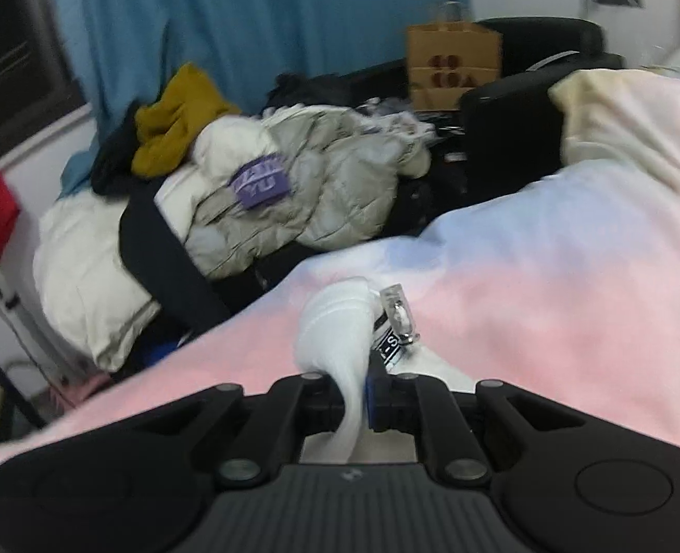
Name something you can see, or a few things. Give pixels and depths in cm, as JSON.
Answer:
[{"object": "pastel bedcover", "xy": [582, 277], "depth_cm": 20.0}]

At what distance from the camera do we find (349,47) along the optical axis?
124.0cm

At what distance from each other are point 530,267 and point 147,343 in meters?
0.675

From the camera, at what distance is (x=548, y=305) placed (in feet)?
0.642

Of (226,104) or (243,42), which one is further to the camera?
(243,42)

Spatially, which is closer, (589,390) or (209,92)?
(589,390)

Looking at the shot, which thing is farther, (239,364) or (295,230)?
(295,230)

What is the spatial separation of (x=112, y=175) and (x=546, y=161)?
1.016 metres

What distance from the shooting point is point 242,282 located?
2.434 ft

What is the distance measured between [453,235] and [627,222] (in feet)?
0.446

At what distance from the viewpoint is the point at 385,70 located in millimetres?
1245

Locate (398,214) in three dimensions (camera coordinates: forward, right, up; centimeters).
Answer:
(82.9, 12.7, 13.5)

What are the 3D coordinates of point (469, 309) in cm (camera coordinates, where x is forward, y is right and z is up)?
(20.4, 7.1, -1.8)

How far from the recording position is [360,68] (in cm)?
129.5

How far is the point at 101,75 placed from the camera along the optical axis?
2.694ft

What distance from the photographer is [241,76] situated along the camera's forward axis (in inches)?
44.31

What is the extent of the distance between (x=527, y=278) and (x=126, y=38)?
1.197 metres

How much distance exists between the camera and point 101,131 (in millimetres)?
876
